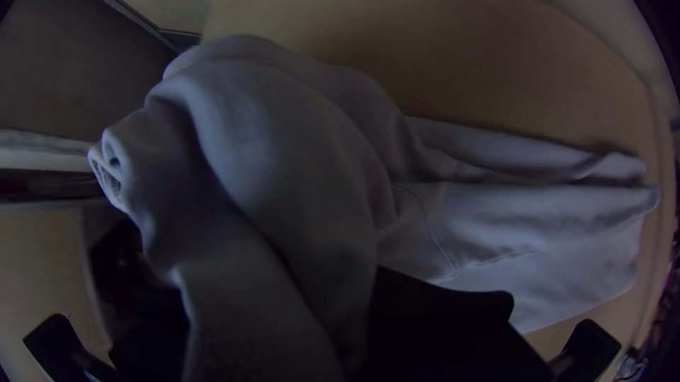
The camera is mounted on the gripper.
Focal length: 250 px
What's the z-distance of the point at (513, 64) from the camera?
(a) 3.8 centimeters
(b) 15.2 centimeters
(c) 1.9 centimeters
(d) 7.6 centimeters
(b) 15.2 centimeters

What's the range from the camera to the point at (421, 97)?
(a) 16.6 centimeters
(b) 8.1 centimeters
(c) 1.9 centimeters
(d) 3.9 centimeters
(a) 16.6 centimeters

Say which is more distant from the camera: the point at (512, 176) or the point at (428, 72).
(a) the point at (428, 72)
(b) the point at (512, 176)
(a) the point at (428, 72)

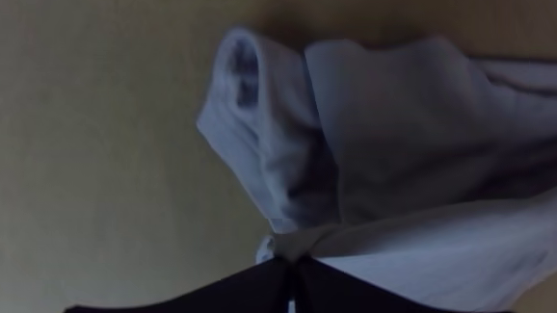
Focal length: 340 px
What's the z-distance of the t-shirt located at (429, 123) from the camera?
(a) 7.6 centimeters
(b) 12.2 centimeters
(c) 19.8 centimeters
(c) 19.8 centimeters

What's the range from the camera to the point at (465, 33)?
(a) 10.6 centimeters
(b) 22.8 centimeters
(b) 22.8 centimeters

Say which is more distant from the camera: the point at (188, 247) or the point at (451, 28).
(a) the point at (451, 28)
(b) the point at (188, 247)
(a) the point at (451, 28)

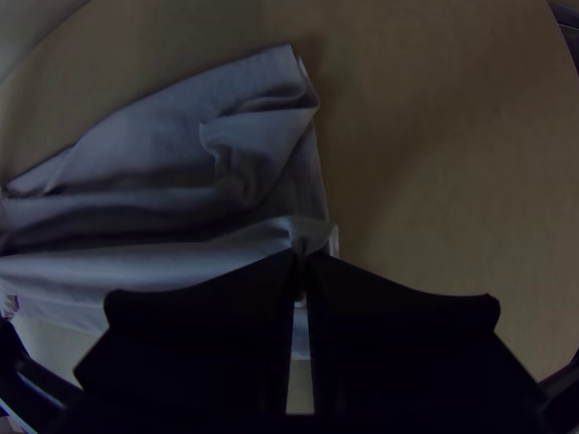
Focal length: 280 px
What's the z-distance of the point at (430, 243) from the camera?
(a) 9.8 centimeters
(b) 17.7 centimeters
(b) 17.7 centimeters

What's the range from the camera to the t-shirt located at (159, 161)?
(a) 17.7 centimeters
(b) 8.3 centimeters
(a) 17.7 centimeters

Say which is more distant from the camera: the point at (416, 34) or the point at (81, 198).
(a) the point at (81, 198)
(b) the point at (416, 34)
(a) the point at (81, 198)

